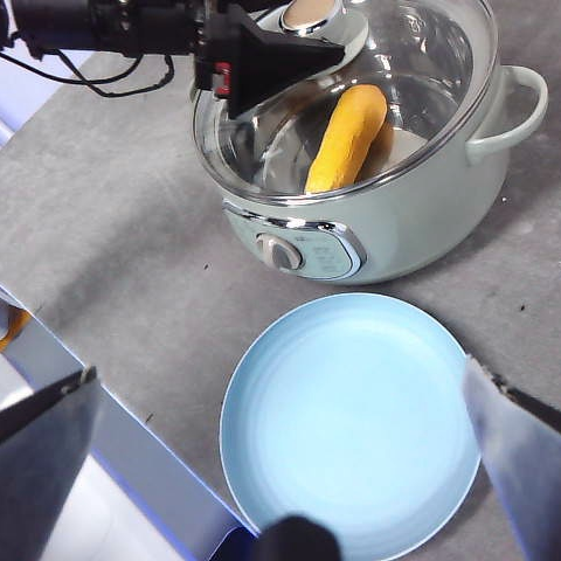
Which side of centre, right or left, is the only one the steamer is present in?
right

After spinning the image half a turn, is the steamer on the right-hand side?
no

